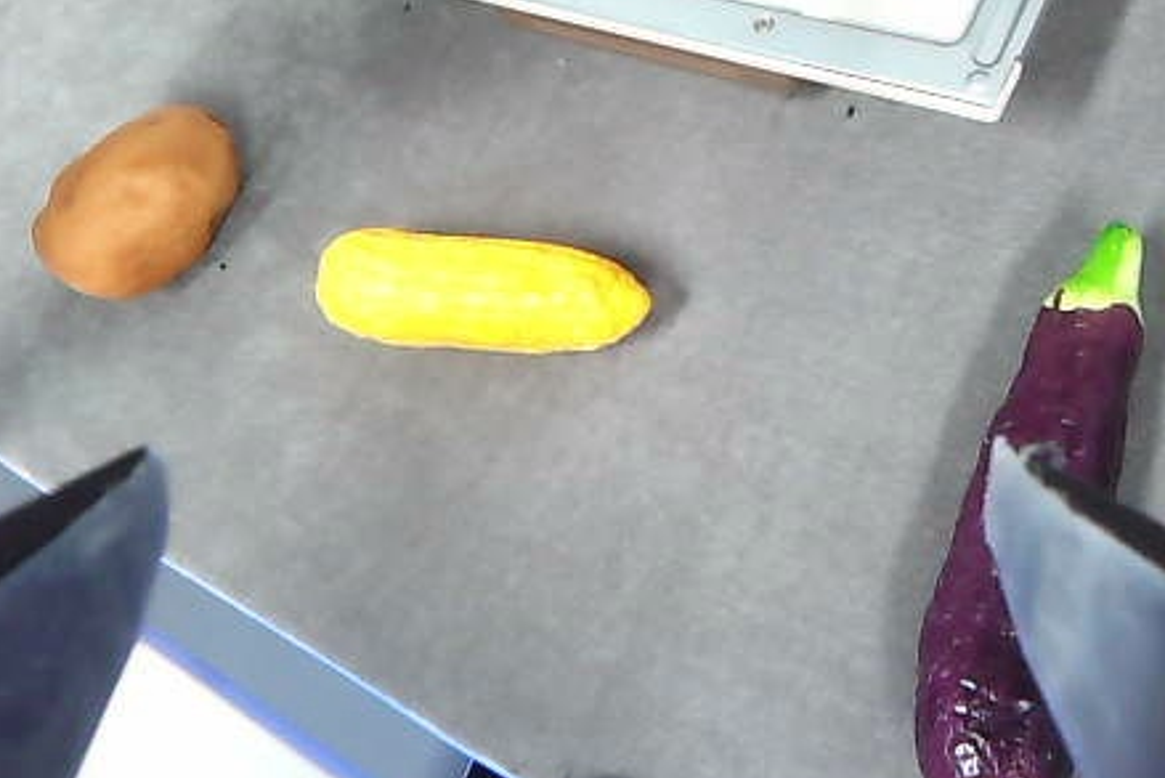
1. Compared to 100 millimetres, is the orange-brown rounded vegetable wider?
nope
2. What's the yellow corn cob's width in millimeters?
41
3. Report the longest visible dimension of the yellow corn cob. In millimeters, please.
129
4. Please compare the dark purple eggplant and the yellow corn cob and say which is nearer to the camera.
dark purple eggplant
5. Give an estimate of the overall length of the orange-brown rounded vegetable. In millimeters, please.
95
